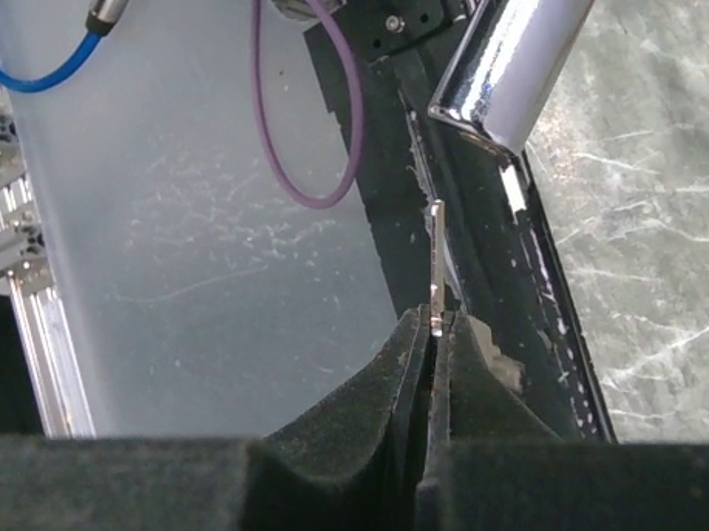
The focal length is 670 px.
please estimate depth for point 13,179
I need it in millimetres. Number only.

755

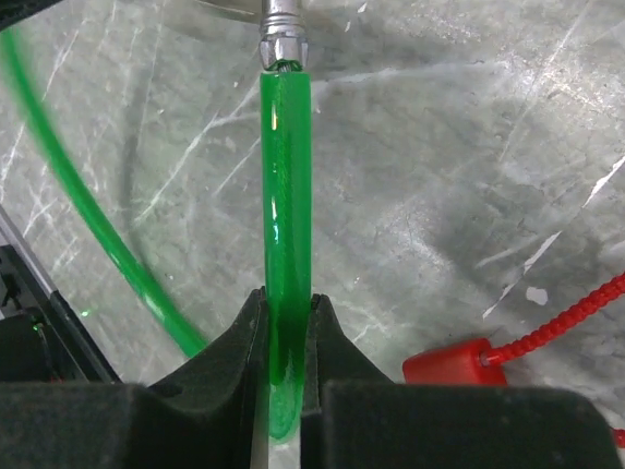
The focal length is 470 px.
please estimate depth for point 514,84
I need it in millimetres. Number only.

157

